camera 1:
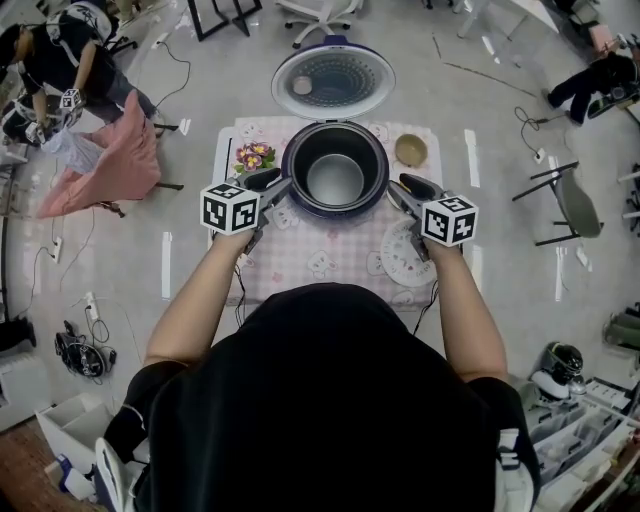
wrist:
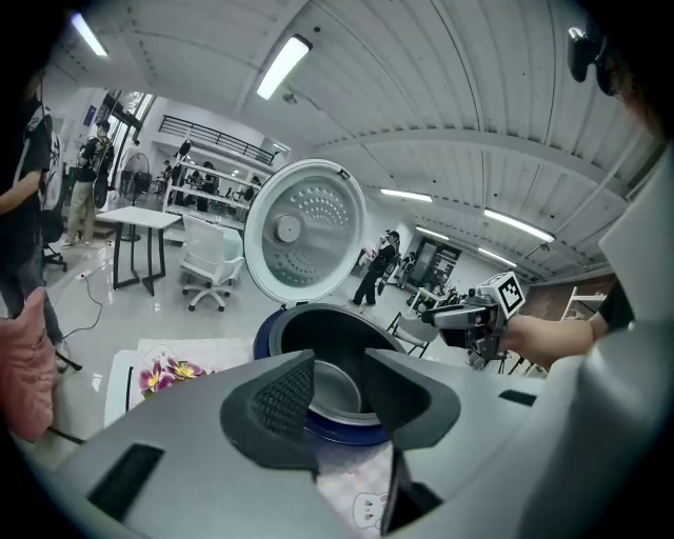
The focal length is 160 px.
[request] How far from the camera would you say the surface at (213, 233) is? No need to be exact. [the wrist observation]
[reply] It's roughly 1.1 m from the lens.
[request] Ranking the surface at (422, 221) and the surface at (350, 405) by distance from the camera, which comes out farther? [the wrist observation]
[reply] The surface at (422, 221) is more distant.
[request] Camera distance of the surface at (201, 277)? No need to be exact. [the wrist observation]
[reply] 1.2 m from the camera.
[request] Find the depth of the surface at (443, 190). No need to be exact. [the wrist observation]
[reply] 2.7 m from the camera.
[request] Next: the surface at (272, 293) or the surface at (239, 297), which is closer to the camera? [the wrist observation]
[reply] The surface at (272, 293).
